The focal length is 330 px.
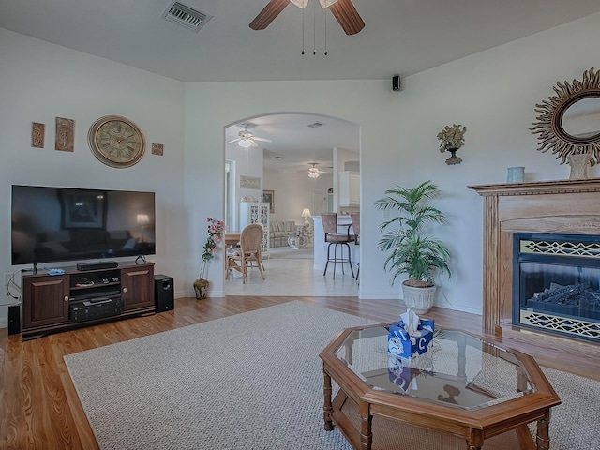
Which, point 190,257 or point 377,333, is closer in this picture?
point 377,333

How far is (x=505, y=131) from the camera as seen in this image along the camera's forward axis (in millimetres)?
3559

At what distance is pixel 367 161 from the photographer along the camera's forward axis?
4523 millimetres

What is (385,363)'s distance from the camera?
167cm

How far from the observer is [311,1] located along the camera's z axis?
9.27 ft

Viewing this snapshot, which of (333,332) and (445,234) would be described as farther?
(445,234)

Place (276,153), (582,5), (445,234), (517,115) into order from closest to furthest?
1. (582,5)
2. (517,115)
3. (445,234)
4. (276,153)

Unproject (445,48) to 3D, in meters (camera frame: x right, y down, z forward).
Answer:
(1.62, -1.96, 3.64)

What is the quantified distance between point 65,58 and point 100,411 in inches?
143

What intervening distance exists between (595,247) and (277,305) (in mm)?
3154

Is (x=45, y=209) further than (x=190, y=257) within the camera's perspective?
No

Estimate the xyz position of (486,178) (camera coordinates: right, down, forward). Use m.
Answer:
(2.10, -0.52, 3.72)

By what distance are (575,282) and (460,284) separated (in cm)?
124

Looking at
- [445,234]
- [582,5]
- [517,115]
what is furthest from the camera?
[445,234]

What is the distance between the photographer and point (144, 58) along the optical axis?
3.84 meters

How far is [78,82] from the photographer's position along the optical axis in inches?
144

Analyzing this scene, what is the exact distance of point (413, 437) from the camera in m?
1.45

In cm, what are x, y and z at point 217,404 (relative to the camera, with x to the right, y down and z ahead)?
(-48, 104, 191)

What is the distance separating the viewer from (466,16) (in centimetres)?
303

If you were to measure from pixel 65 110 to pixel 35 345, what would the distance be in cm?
241

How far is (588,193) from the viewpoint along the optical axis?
2.66 meters

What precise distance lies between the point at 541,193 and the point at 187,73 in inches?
165

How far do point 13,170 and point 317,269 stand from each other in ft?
16.6
